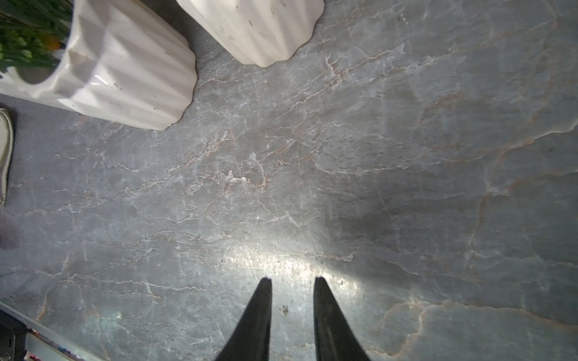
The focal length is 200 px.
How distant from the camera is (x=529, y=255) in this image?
0.362ft

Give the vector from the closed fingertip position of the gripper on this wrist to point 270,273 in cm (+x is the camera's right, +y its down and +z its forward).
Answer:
(-1.6, 2.0, 6.2)

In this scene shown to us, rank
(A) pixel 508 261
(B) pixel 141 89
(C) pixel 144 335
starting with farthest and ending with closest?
(C) pixel 144 335 → (B) pixel 141 89 → (A) pixel 508 261

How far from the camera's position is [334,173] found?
14.4 cm

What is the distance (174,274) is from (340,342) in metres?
0.18

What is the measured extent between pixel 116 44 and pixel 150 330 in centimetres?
22.7

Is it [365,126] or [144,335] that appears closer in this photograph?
[365,126]

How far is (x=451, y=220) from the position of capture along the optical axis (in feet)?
0.40

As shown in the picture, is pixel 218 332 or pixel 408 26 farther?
pixel 218 332

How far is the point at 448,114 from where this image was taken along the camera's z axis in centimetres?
12.3

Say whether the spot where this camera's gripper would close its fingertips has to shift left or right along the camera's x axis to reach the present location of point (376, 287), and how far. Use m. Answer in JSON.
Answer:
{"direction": "right", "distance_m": 0.056}

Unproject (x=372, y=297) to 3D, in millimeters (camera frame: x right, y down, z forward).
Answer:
(55, 75, 134)

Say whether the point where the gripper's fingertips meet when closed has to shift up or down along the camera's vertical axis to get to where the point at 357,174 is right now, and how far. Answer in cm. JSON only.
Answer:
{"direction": "up", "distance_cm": 5.1}

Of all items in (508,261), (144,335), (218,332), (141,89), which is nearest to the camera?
(508,261)

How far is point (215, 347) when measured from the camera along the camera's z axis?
0.17m

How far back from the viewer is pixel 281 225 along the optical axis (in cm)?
15.5

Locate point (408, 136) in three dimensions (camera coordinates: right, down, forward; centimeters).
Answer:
(7.6, -2.4, 13.0)

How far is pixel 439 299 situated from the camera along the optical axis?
123 millimetres

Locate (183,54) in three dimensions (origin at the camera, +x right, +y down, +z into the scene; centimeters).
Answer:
(-9.0, -9.5, 17.0)

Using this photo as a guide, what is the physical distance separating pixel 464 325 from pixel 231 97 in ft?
0.71

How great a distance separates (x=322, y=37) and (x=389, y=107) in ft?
0.23

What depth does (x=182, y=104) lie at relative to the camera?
0.18 metres

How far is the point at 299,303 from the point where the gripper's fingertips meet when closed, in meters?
0.07

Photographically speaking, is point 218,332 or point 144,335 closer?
point 218,332

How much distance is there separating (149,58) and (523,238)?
25.5 cm

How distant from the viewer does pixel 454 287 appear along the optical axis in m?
0.12

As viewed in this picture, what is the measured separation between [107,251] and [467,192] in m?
0.32
